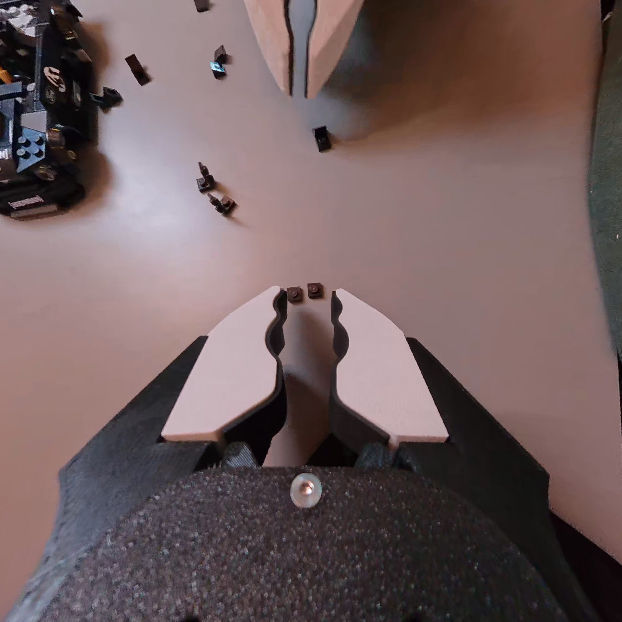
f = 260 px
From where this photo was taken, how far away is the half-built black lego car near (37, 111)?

15.7 cm

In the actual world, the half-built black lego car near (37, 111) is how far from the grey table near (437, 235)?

25.2 cm

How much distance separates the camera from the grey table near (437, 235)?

15.7 cm

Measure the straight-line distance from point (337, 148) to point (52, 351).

22.1 cm

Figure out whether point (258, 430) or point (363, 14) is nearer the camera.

point (258, 430)

